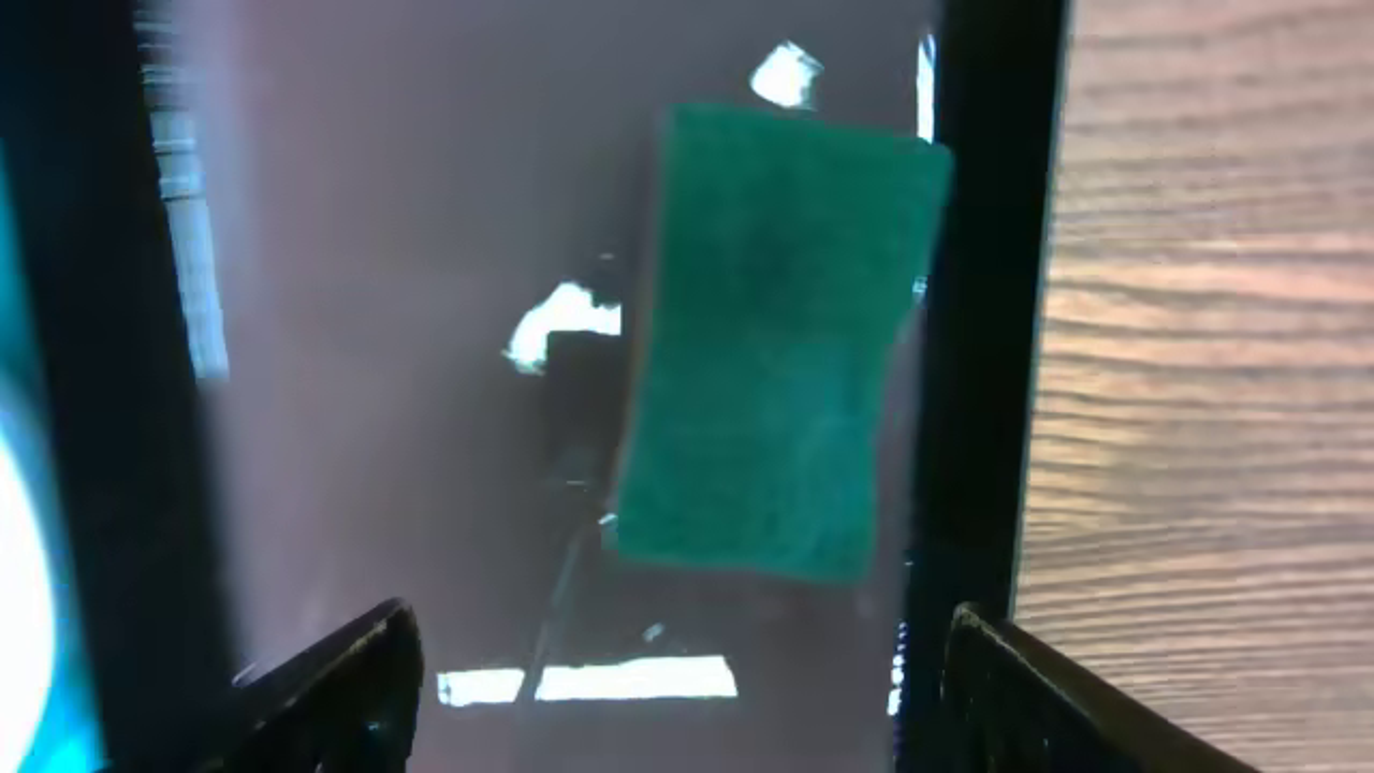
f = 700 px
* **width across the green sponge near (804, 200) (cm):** 4.6
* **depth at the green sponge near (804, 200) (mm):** 131
